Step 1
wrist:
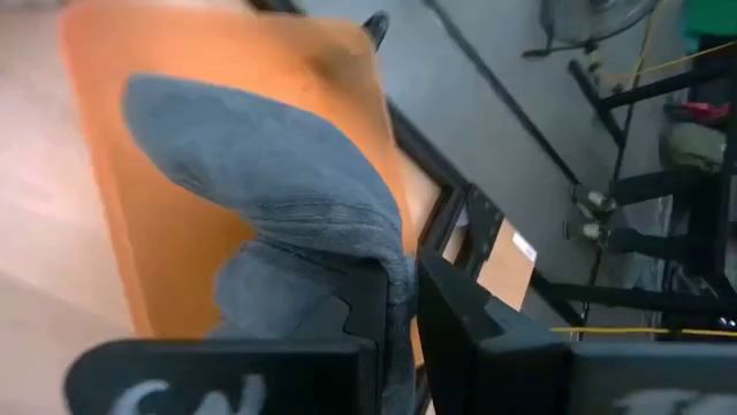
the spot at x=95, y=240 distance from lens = 9.2 inches.
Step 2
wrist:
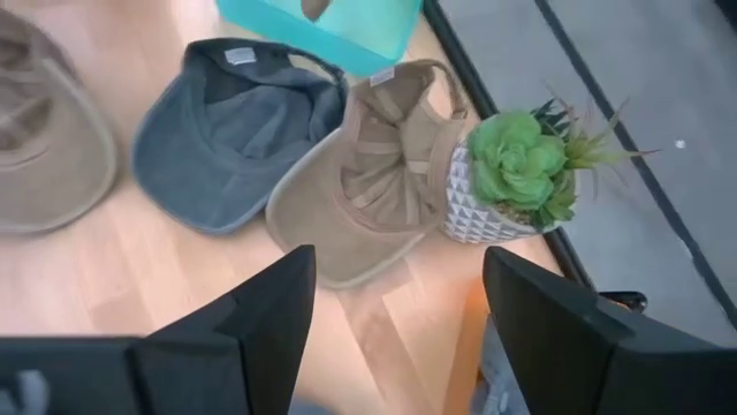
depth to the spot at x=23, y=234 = 15.3 inches.
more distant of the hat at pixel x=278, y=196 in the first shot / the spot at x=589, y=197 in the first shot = The spot at x=589, y=197 in the first shot.
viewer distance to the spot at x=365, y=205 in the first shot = 4.2 inches.
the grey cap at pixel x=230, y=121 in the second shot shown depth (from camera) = 17.6 inches.
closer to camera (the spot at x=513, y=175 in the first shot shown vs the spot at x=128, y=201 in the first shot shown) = The spot at x=128, y=201 in the first shot shown.
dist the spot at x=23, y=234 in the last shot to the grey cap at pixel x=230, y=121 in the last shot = 9.5 inches.
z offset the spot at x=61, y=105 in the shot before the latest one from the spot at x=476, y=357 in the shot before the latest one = 6.6 inches.
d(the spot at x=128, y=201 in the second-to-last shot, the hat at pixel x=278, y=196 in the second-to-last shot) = 5.7 inches.
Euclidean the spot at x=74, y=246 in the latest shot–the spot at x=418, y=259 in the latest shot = 15.1 inches.
